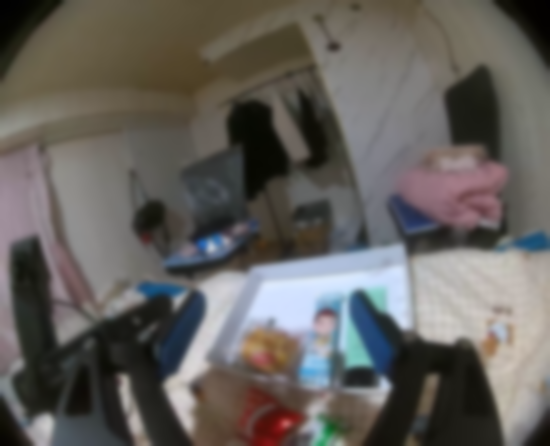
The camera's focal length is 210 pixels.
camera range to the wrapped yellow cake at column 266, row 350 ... 22 cm.
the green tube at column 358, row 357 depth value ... 18 cm.
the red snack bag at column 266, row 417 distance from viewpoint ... 16 cm.
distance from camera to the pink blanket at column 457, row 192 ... 39 cm.
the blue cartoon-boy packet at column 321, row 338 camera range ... 24 cm.
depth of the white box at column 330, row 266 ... 32 cm.
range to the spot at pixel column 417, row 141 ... 91 cm.
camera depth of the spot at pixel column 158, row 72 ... 115 cm.
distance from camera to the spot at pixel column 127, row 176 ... 136 cm.
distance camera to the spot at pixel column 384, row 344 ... 7 cm.
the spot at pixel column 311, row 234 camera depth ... 162 cm.
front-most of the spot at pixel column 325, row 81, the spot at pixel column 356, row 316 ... The spot at pixel column 356, row 316.
